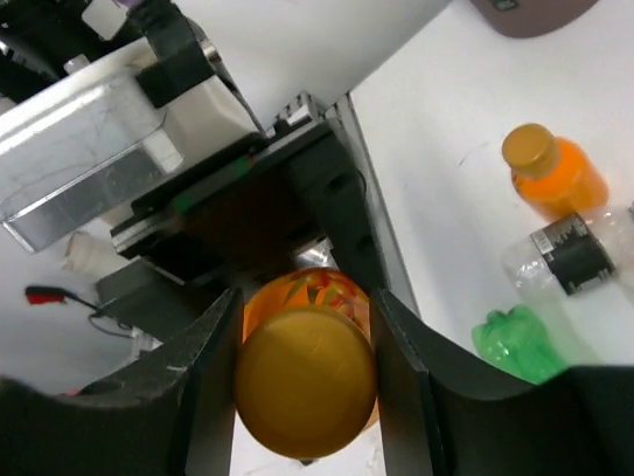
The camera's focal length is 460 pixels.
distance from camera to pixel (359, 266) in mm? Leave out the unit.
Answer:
190
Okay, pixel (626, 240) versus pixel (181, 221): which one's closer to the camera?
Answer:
pixel (181, 221)
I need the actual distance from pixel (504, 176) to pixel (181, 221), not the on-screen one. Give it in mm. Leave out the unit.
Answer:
431
